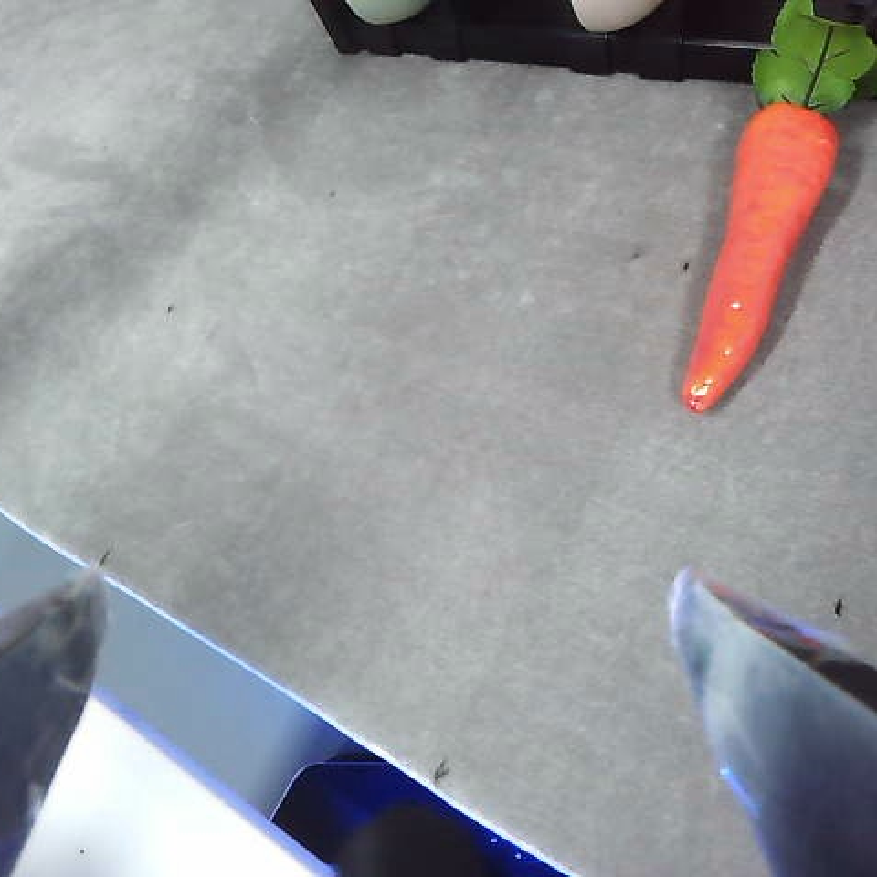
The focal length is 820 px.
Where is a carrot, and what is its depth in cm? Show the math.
Pixel: (786, 156)
Endpoints: (728, 387), (798, 106)
Span in the image = √((798 − 728)² + (387 − 106)²) = 290 px
Real span ≈ 12.4 cm
Depth = focal length × real span / span in the image = 820 × 12.4 / 290 = 35.1 cm
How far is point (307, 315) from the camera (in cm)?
46.2
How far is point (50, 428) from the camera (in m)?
0.50
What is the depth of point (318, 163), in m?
0.51
